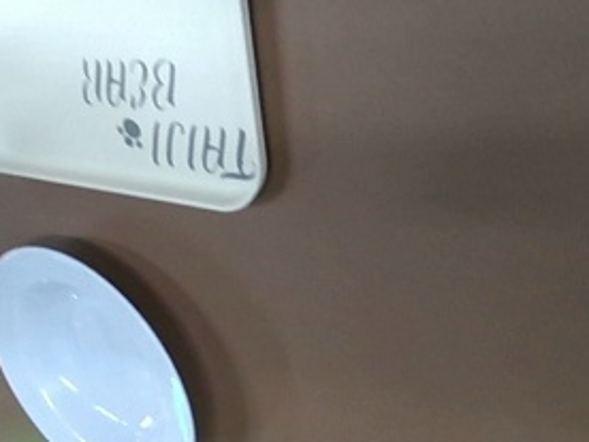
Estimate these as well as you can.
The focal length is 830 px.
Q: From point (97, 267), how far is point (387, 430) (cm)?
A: I'd say 24.3 centimetres.
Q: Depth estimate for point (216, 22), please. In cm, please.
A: The depth is 44.5 centimetres.
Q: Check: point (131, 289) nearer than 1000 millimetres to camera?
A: yes
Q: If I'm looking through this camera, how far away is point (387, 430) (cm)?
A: Maybe 49.9 centimetres.
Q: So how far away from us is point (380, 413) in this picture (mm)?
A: Depth: 496 millimetres.
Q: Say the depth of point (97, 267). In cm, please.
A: Close to 60.0 centimetres.
